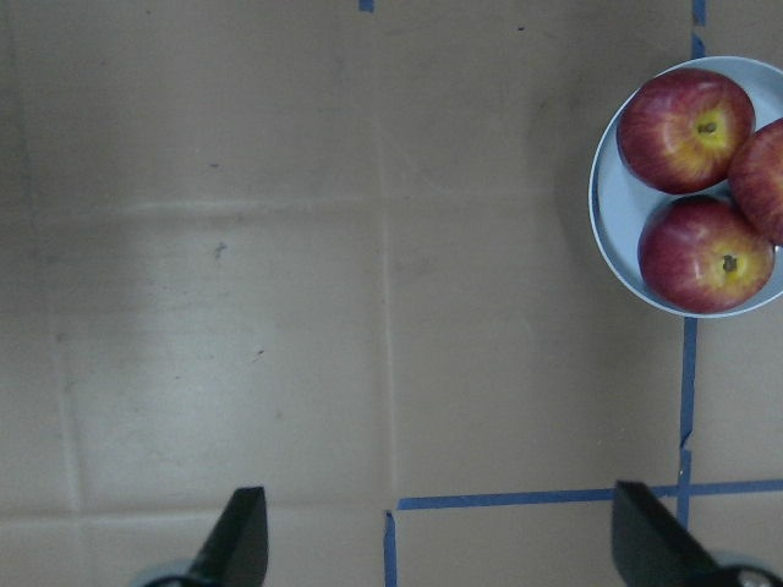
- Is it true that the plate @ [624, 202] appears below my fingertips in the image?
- no
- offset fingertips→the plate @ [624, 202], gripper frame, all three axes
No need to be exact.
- 15 centimetres to the right, 10 centimetres up, 26 centimetres forward
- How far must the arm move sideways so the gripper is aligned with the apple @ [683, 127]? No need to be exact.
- 16 centimetres to the right
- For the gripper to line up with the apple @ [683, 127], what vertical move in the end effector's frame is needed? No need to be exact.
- 14 centimetres up
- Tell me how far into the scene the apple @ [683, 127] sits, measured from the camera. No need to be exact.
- 34 centimetres
